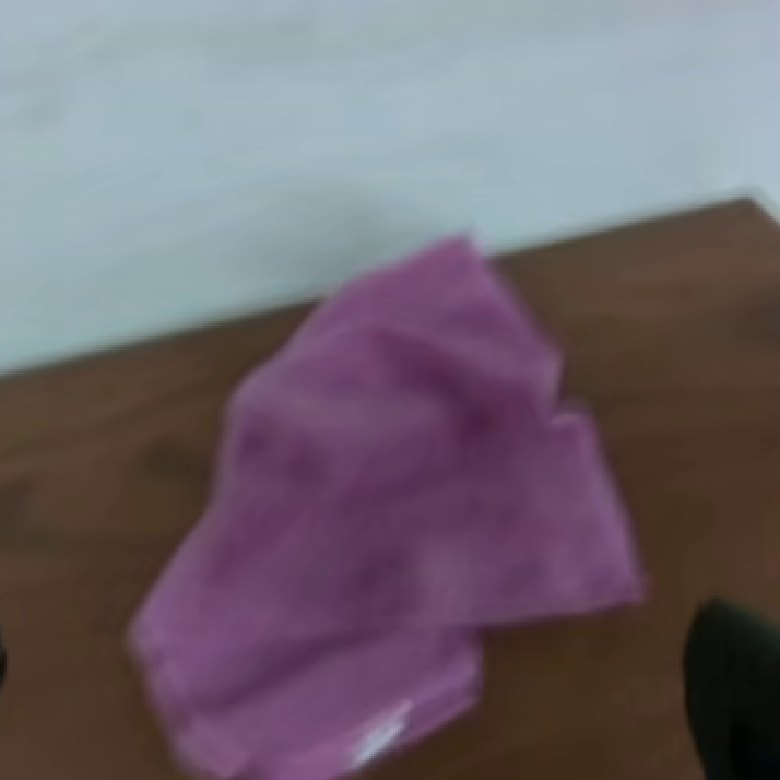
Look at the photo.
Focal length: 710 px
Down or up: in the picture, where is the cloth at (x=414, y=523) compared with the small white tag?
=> up
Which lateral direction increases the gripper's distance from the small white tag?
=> left
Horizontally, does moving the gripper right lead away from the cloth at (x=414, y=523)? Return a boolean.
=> false
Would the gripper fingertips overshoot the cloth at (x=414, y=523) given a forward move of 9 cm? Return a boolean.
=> false
